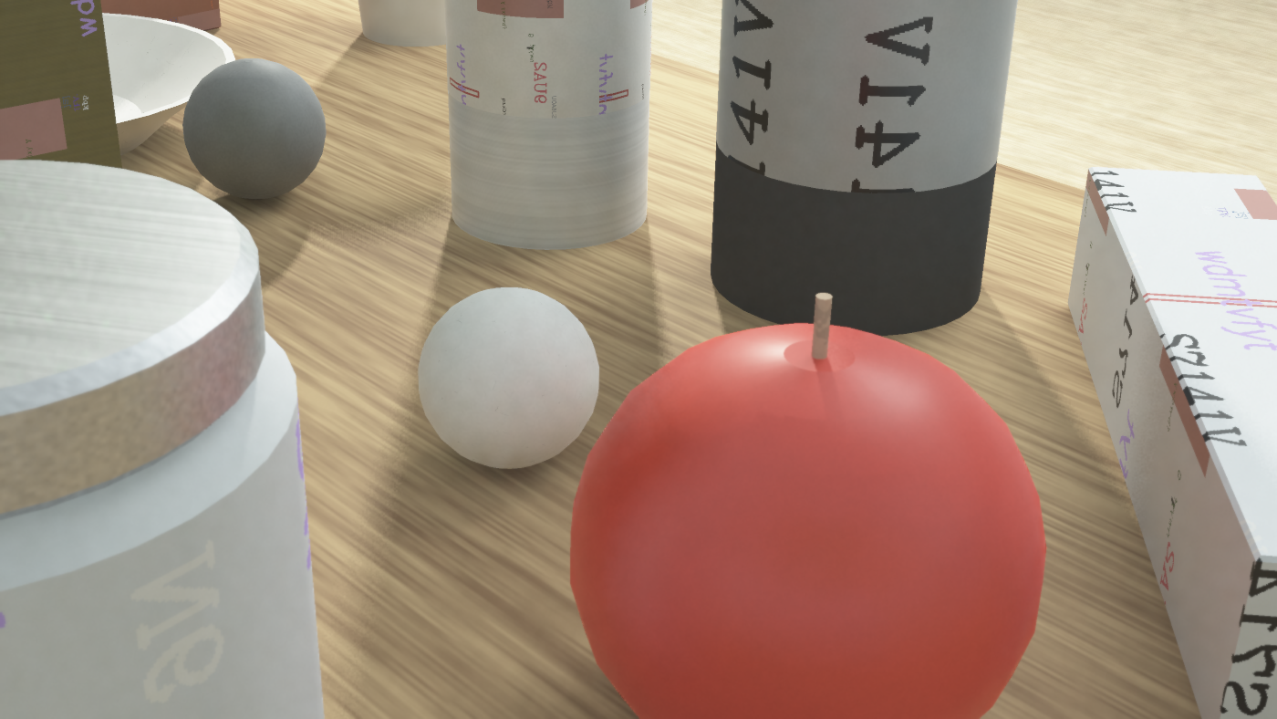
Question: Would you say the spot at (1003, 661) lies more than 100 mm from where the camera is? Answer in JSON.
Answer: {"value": true}

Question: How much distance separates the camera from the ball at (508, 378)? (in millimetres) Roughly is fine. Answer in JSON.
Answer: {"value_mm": 336}

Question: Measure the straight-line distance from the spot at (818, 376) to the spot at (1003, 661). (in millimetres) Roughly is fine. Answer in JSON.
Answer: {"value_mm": 52}

